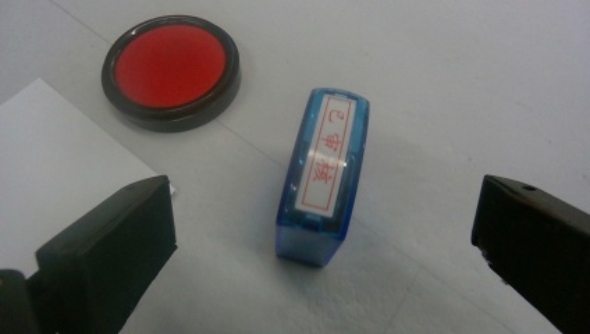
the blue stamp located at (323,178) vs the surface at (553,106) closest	blue stamp located at (323,178)
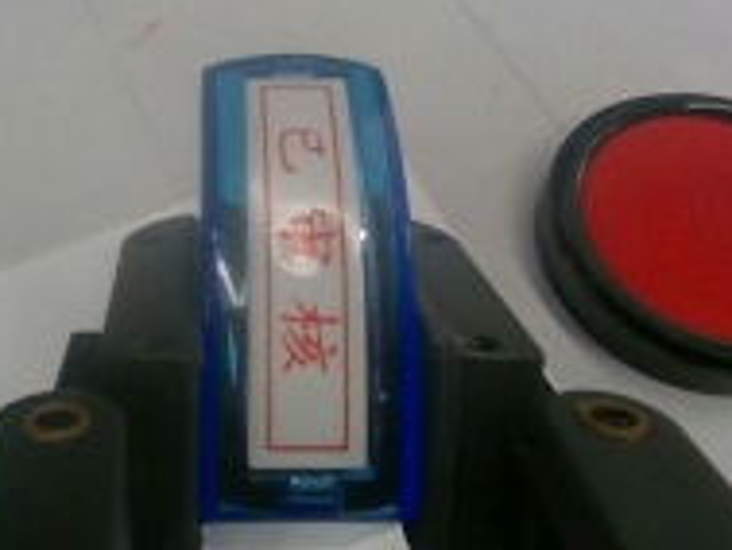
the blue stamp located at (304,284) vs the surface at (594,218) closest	blue stamp located at (304,284)
